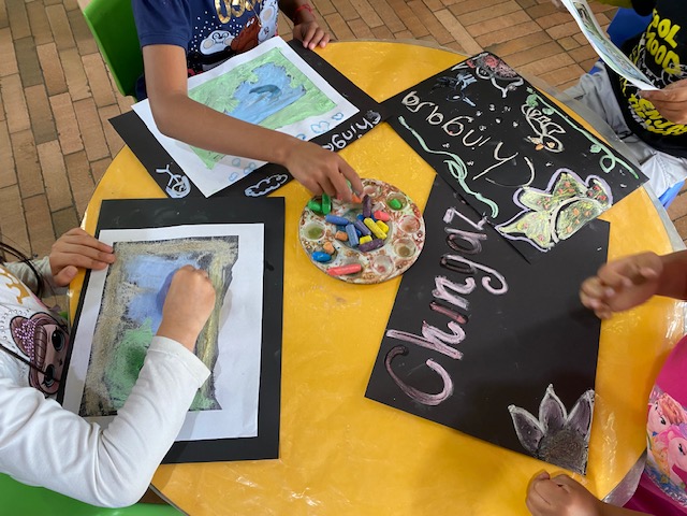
Prompt: Tell me if the round crayon palette would slide into a 9cm opening without touching the sides. Return a boolean.
Response: False

Prompt: Tell me if the black construction paper seen at column 487, row 326 would slide into a 50cm opening without touching the sides. Return a boolean.
Response: True

Prompt: Straight-line distance, the black construction paper seen at column 487, row 326 to the round crayon palette seen at column 385, row 234? Roughly is fine.
Response: 18cm.

